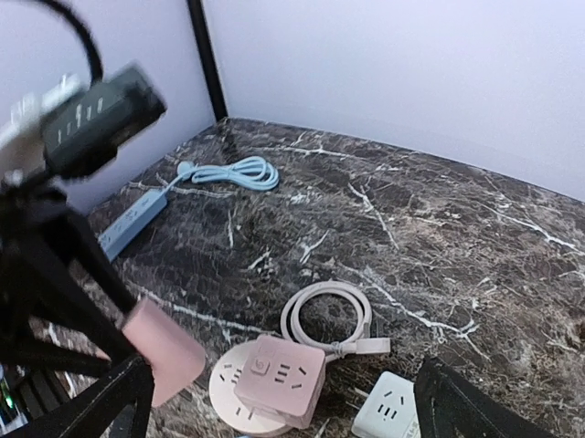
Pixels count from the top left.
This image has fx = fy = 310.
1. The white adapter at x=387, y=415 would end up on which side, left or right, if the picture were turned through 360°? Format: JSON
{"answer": "right"}
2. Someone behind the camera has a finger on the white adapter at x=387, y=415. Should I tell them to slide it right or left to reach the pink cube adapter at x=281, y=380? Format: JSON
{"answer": "left"}
